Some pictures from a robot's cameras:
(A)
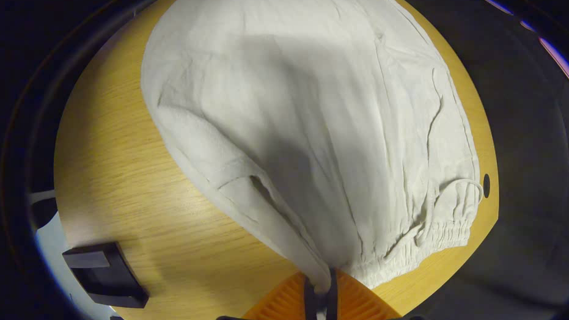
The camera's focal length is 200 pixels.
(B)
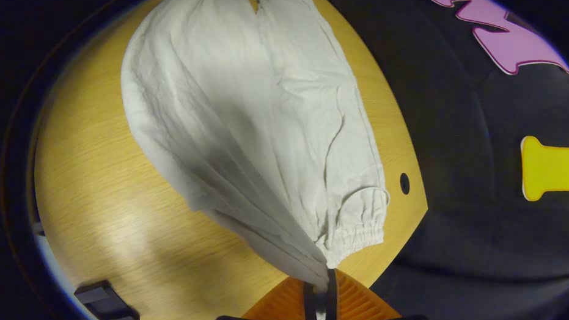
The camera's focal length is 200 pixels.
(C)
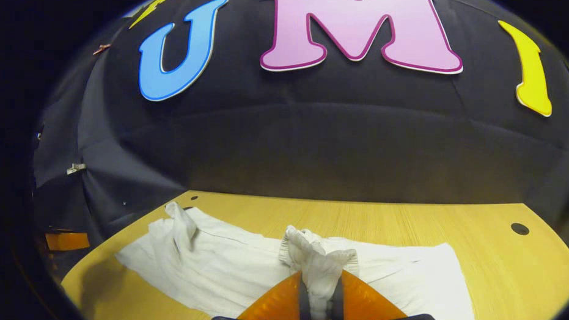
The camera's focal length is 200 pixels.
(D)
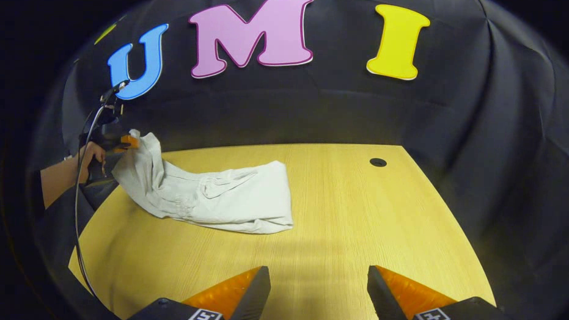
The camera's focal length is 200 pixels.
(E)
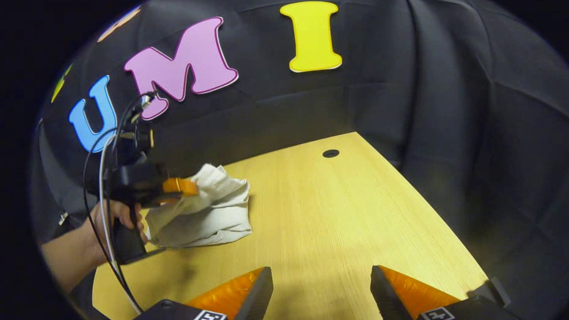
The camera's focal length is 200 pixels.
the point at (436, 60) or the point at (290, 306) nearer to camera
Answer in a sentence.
The point at (290, 306) is the nearer one.
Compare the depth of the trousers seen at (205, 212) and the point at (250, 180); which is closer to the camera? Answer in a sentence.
It looks like the trousers seen at (205, 212) is nearer.
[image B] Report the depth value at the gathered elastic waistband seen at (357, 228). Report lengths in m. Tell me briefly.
About 0.245 m from the camera.
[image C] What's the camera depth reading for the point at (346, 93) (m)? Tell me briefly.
0.313 m or so.
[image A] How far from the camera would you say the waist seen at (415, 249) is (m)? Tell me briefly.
Maybe 0.132 m.
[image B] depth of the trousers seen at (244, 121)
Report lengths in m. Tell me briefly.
Roughly 0.207 m.
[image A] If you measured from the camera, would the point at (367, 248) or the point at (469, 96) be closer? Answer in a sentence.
The point at (367, 248) is closer.
